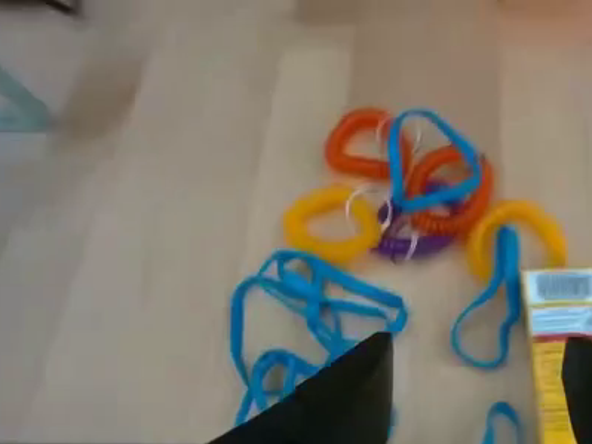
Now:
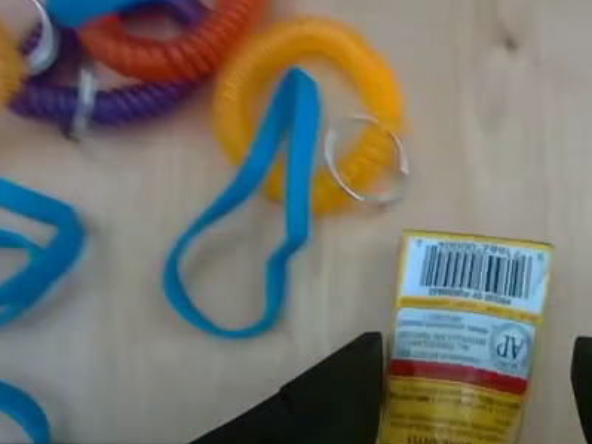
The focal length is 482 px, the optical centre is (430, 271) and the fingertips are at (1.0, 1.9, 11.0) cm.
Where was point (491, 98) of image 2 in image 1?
out of view
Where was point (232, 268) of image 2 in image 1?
[480, 332]
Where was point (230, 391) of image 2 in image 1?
[481, 397]
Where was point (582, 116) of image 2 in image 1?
out of view
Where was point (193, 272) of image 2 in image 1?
[460, 334]
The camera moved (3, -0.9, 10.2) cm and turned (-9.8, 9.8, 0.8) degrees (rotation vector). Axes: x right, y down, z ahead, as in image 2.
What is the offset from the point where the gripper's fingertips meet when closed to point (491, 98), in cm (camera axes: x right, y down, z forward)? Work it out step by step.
Match in image 1: out of view, so can't triangulate
Depth by eye ≈ 12.8 cm
Right of the camera = (x - centre x) × depth / focal length = (491 - 430) × 12.8 / 482 = 1.6 cm
Down from the camera = (y - centre y) × depth / focal length = (98 - 271) × 12.8 / 482 = -4.6 cm
From the fingertips = (right, down, depth) - fingertips = (1.6, -4.6, 12.8) - (1.0, 1.9, 11.0) = (0.6, -6.5, 1.8) cm
Between the fingers? no
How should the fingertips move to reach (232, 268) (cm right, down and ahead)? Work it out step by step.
Match in image 1: (480, 332)
Lens distortion: small
Corrected for the turn = (480, 332) rotated by (9.8, -9.8, -0.8) degrees = (397, 249)
Parallax in x = 397 - 232 = 165 px
Pixels from centre = 397 - 430 = -33 px
Depth = (focal length × move right - pixels from centre × move ahead) / parallax = (482 × 3 - (-33) × 10.2) / 165 = (1446 - (-336.6)) / 165 = 1782.6 / 165 = 10.8 cm
Right of the camera = (x - centre x) × depth / focal length = (232 - 430) × 10.8 / 482 = -4.4 cm
Down from the camera = (y - centre y) × depth / focal length = (268 - 271) × 10.8 / 482 = -0.1 cm
From the fingertips = (right, down, depth) - fingertips = (-4.4, -0.1, 10.8) - (1.0, 1.9, 11.0) = (-5.4, -2.0, -0.2) cm
Between the fingers? no
